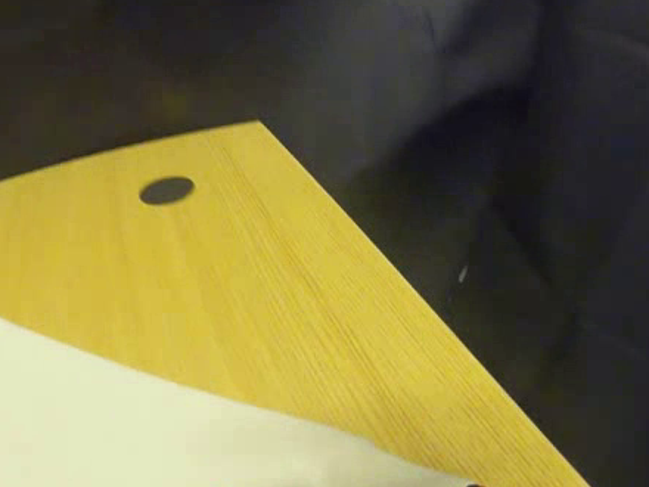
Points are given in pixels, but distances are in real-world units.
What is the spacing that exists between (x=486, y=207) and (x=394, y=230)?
0.151 m

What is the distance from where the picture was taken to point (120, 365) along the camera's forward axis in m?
0.268

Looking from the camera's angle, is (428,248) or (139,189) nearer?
(139,189)

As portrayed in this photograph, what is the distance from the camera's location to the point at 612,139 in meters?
0.471

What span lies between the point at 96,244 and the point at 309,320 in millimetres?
217

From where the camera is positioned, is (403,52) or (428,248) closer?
(403,52)

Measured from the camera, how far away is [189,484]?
196 millimetres

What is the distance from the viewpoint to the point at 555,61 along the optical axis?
1.717 ft

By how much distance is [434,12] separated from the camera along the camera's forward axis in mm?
539

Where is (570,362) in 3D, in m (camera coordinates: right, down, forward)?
(0.333, 0.177, 0.560)

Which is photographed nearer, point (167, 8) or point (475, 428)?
point (475, 428)

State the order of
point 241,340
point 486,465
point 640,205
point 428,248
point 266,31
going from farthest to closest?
point 428,248 > point 266,31 > point 640,205 > point 241,340 > point 486,465

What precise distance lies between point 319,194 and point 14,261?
29.7 cm

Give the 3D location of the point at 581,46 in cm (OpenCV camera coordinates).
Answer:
(31.2, -29.0, 48.1)

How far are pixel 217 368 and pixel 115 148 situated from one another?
1.373 ft

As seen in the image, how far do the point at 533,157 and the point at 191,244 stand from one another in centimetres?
46.2

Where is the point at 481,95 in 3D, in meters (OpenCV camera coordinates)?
(0.210, -0.235, 0.595)

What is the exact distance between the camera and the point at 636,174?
17.66 inches

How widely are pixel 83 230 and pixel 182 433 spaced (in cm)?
26.7

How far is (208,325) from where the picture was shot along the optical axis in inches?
11.78

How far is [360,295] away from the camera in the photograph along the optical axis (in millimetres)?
322

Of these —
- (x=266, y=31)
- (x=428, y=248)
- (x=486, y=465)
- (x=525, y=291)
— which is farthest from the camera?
(x=428, y=248)

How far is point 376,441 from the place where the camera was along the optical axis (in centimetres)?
22.1
